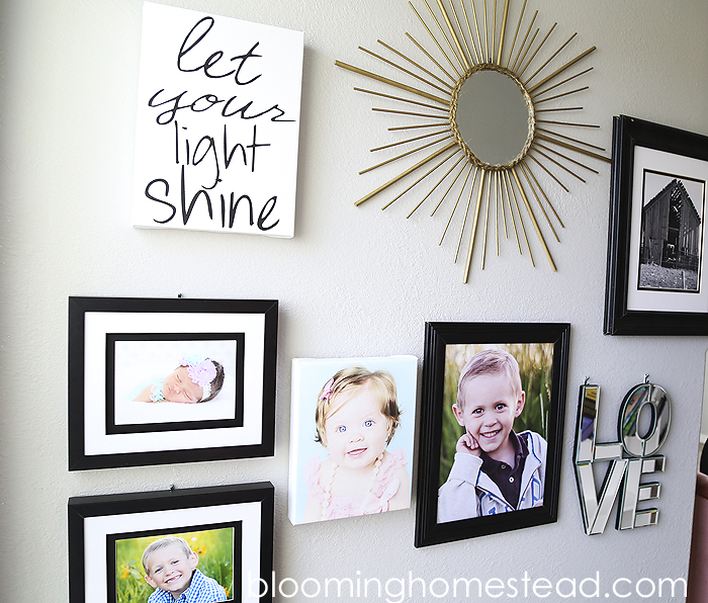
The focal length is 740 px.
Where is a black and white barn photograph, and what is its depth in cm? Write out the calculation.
Pixel: (671, 232)
Edge pixels: (670, 289), (673, 175)
Apparent span = sqrt((673 - 670)^2 + (289 - 175)^2) = 114 px
Real span ≈ 28.6 cm
Depth = focal length * real span / apparent span = 740 * 28.6 / 114 = 185.6 cm
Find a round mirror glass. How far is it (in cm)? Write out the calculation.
Pixel: (493, 116)
Edge pixels: (482, 71), (503, 164)
Apparent span = sqrt((503 - 482)^2 + (164 - 71)^2) = 95 px
Real span ≈ 20.6 cm
Depth = focal length * real span / apparent span = 740 * 20.6 / 95 = 160.5 cm
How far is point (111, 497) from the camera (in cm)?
135.5
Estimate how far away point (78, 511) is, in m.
1.321
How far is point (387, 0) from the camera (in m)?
1.504
